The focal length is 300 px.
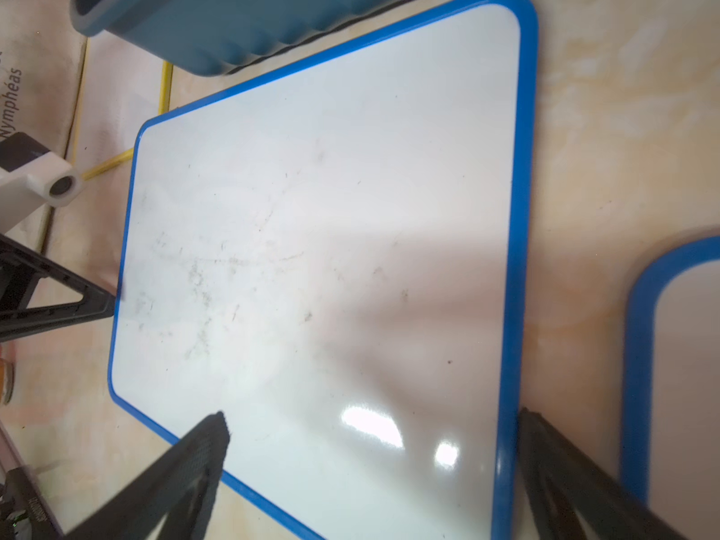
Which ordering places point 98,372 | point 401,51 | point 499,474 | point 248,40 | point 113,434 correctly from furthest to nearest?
point 98,372 → point 113,434 → point 248,40 → point 401,51 → point 499,474

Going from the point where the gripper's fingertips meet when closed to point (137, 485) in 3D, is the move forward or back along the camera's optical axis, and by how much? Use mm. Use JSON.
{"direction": "back", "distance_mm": 25}

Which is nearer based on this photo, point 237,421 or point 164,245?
point 237,421

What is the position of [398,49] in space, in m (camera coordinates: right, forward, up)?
(0.018, 0.138, 0.095)

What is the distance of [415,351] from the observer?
0.122 metres

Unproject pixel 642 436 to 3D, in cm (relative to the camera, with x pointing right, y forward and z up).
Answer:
(8.0, 8.4, -4.4)

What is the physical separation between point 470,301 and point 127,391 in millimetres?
272

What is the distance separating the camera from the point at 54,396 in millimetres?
327

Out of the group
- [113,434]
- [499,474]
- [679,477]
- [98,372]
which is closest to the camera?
[679,477]

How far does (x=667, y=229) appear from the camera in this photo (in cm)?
8.5

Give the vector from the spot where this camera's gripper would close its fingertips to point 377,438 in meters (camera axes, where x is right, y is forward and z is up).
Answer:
(0.005, 0.031, -0.016)

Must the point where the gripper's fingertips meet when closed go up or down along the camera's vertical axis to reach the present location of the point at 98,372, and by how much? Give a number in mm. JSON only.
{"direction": "down", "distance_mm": 36}

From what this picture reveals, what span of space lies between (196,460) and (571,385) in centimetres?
11.4

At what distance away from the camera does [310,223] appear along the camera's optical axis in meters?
0.157

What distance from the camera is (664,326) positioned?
0.084 m

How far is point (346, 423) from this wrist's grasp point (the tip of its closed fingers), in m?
0.043

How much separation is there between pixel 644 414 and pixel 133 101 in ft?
1.363

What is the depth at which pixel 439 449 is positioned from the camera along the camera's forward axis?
0.114 metres

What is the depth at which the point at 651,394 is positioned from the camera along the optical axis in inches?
3.31

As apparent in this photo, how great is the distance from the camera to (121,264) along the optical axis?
0.272m

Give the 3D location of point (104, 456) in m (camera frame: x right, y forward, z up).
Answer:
(-0.209, 0.253, -0.142)

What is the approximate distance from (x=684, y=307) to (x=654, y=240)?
0.061 ft

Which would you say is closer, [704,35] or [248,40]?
[704,35]

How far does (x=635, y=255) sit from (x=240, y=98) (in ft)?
0.727

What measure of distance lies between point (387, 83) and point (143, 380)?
0.255 meters

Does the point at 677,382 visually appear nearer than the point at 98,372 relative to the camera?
Yes

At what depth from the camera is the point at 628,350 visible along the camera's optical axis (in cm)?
8.7
